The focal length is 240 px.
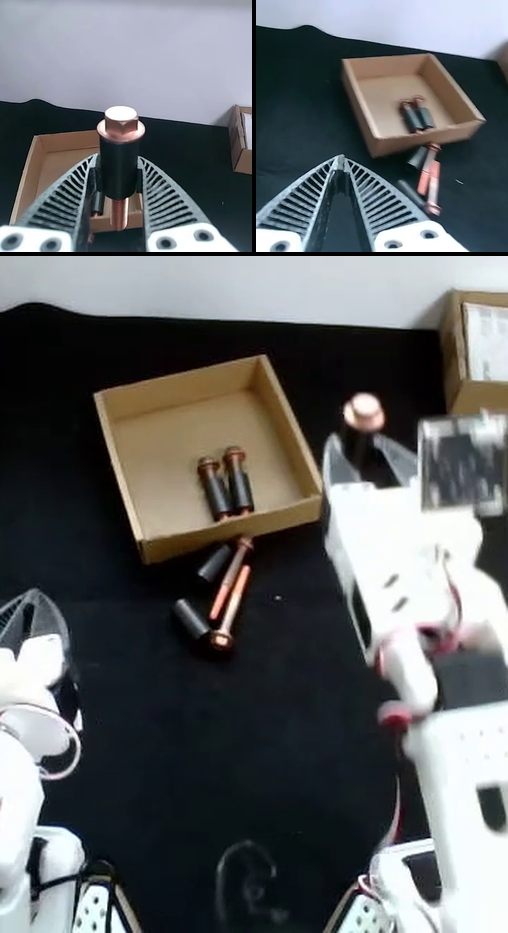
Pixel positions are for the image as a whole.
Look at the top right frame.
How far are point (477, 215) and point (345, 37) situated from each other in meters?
0.35

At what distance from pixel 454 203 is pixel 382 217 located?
0.676 feet

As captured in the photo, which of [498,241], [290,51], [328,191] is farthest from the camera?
[290,51]

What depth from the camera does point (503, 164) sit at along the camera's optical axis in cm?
32.4

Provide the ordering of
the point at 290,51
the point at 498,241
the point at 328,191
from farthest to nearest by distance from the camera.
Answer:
the point at 290,51
the point at 498,241
the point at 328,191

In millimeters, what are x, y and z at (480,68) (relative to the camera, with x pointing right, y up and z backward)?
(184, 108, -464)

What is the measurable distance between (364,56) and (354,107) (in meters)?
0.13

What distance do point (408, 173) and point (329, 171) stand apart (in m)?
0.17

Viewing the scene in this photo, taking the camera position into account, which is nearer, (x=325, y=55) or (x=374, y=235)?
(x=374, y=235)

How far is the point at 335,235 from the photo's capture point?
0.21 m

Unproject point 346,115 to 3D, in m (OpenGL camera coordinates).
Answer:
(-0.046, 0.014, -0.309)

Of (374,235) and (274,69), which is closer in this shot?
(374,235)

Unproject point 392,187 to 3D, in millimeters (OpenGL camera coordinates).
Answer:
(5, -26, -104)

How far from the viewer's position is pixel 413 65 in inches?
14.86

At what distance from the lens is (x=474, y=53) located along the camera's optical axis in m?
0.49

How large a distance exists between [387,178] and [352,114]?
0.320 feet

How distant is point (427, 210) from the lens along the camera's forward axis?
247 millimetres

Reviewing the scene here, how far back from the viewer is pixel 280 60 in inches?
13.15

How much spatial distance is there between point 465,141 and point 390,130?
10.7 cm

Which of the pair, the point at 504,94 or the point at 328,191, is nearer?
the point at 328,191

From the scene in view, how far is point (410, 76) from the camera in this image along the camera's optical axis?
0.38 meters

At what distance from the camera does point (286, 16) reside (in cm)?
38.6

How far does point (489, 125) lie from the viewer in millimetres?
366
